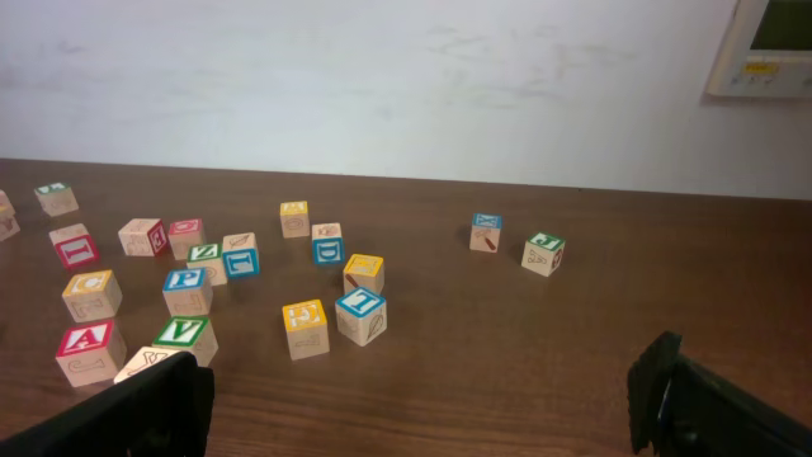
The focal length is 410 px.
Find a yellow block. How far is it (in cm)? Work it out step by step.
Pixel: (302, 315)
Edge pixels: (285, 319), (322, 311)
Apparent size = √((322 - 285)² + (319 - 311)²) = 38 px
Real size ≈ 2.8 cm
Depth = focal length · real size / apparent size = 410 · 2.8 / 38 = 30.2 cm
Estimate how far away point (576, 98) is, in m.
0.560
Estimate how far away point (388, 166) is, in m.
0.637
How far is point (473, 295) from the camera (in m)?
0.392
